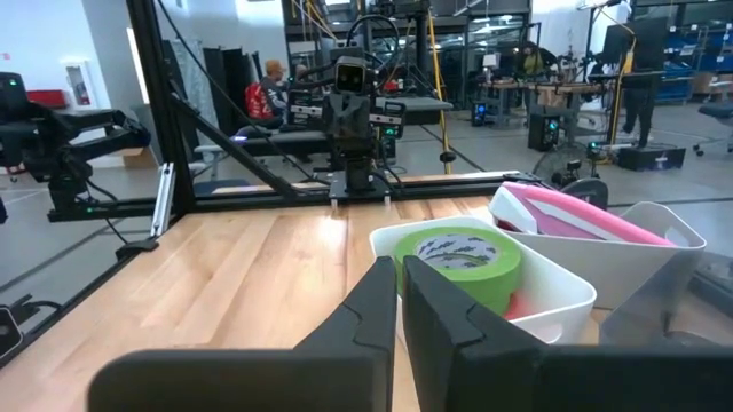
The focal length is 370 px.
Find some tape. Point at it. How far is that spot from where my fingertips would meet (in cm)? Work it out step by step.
Where the fingertips would meet: at (400, 271), depth ≈ 10.9 cm
Tape: at (474, 256), depth ≈ 35.8 cm
Forward = object depth - fingertip depth = 35.8 - 10.9 = 24.9 cm
Right of the fingertips ≈ 9.6 cm
Down from the fingertips ≈ 2.9 cm
Straight-line distance = √(forward² + right² + down²) = √(24.9² + 9.6² + 2.9²) = 26.8 cm
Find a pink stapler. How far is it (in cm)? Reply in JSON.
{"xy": [533, 210], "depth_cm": 41.5}
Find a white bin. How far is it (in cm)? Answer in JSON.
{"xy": [558, 295], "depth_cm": 31.3}
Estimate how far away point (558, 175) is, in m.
2.662
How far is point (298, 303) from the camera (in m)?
0.433
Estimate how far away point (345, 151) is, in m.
0.731
